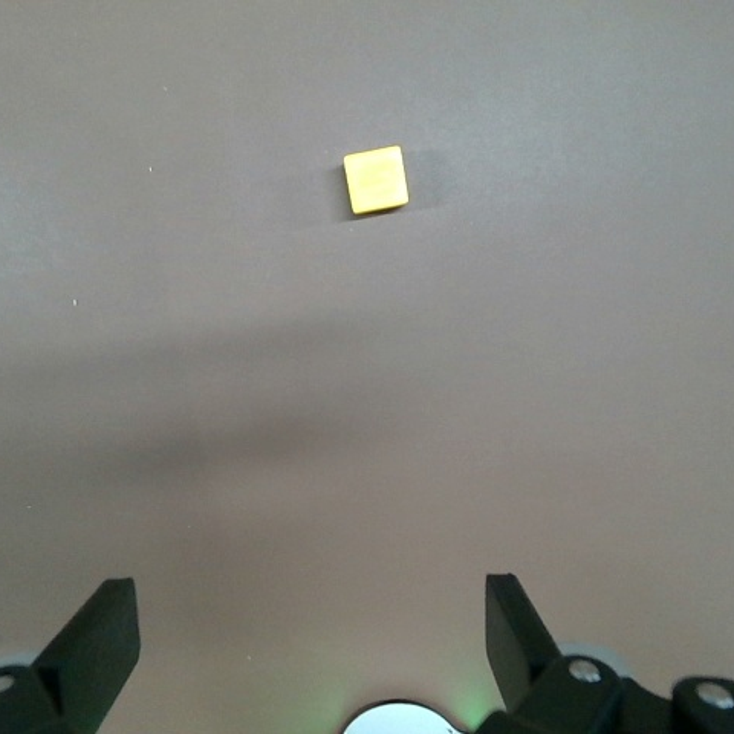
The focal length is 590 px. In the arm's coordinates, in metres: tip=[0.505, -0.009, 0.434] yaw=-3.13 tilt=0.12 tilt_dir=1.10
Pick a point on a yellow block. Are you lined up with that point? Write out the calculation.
Yellow block: pixel (375, 172)
Going straight down, the gripper lands at: (360, 332)
Error right in the picture: about 0.015 m
Error up in the picture: about 0.150 m
Picture right, in the arm's axes = (cos(yaw), sin(yaw)) = (cos(-3.13), sin(-3.13)) = (-1.000, -0.012)
Picture up, in the arm's axes = (-sin(yaw), cos(yaw)) = (0.012, -1.000)
Move = error right * picture right + error up * picture up = 0.015 * (-1.000, -0.012) + 0.150 * (0.012, -1.000) = (-0.013, -0.150) m
Target = tip + move = (0.505, -0.009) + (-0.013, -0.150) = (0.492, -0.159) m
Distance to move = sqrt((-0.013)^2 + (-0.150)^2) = 0.151 m
Lined up (within 0.02 m)? 0.151 >= 0.02, so no
